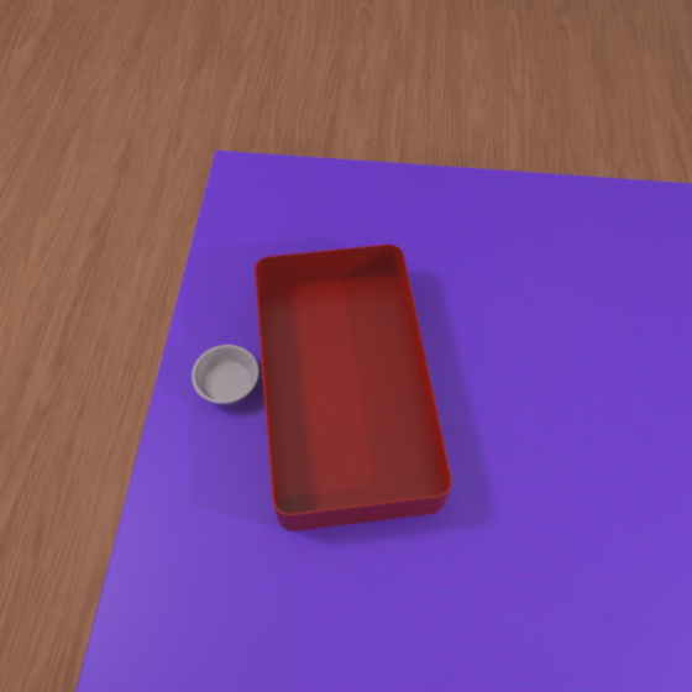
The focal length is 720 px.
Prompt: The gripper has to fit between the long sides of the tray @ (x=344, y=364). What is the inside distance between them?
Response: 196 millimeters.

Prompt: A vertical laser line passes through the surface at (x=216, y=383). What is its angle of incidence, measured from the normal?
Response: 0 deg.

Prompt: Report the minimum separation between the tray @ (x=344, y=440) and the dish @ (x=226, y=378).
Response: 7 millimeters.

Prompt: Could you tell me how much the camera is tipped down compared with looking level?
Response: 59 deg.

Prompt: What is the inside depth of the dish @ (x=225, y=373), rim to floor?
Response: 22 millimeters.

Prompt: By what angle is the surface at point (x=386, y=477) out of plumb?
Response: 90 deg.

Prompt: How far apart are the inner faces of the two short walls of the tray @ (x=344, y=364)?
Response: 352 millimeters.

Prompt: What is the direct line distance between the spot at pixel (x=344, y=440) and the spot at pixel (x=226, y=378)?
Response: 173 millimeters.

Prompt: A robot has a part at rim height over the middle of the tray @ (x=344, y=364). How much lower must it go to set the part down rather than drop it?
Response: 58 millimeters.

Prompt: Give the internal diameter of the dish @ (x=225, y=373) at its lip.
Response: 76 millimeters.

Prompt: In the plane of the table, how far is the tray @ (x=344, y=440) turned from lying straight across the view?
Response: 83 deg.

